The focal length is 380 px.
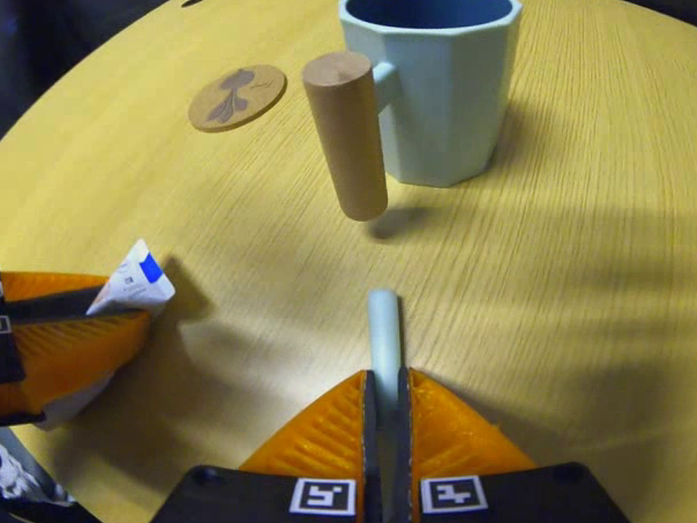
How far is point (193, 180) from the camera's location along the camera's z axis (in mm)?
222

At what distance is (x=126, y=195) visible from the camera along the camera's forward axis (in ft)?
0.76

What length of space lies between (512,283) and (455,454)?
3.80 inches

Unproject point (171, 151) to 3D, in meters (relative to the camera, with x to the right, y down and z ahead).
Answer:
(-0.133, -0.087, 0.240)

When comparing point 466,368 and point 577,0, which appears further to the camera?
point 577,0

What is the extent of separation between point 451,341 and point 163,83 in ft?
1.19

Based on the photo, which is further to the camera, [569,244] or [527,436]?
[569,244]

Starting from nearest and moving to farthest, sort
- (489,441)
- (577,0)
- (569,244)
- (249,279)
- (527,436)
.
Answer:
(489,441) → (527,436) → (569,244) → (249,279) → (577,0)

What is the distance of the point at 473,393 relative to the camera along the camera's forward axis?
0.14 metres

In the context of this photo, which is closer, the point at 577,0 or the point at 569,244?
the point at 569,244

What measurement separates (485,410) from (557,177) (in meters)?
0.14

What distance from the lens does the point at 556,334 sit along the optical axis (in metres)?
0.14

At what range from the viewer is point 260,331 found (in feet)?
0.56

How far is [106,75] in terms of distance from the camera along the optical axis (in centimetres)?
36.6

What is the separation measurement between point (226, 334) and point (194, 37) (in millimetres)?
400

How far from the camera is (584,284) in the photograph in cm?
14.6

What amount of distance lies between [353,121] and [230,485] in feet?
0.39

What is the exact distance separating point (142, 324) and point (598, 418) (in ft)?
0.70

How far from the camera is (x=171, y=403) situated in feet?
0.53

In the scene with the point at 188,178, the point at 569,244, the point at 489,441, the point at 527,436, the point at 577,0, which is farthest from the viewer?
the point at 577,0

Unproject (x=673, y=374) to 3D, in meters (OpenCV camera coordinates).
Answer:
(0.148, 0.067, 0.115)

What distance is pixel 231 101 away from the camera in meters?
0.25

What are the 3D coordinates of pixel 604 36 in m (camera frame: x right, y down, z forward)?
(0.239, -0.239, 0.225)
